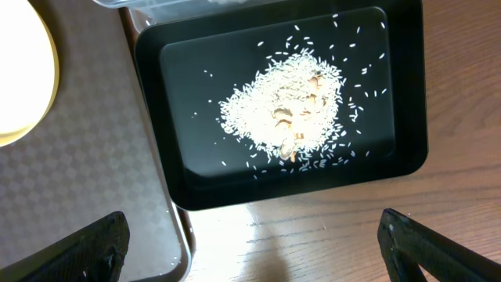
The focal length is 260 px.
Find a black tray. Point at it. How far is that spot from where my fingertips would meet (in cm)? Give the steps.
Where the fingertips would meet: at (247, 233), depth ≈ 9.5 cm
Black tray: at (185, 48), depth ≈ 27.4 cm
Forward = object depth - fingertip depth = 27.4 - 9.5 = 17.9 cm
Right of the fingertips ≈ -6.8 cm
Down from the fingertips ≈ -13.4 cm
Straight-line distance = sqrt(forward^2 + right^2 + down^2) = sqrt(17.9^2 + (-6.8)^2 + (-13.4)^2) = 23.4 cm
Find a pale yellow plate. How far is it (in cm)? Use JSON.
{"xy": [28, 54], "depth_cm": 27.1}
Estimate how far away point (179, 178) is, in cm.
29.2
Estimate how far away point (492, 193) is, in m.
0.317
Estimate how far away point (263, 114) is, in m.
0.287
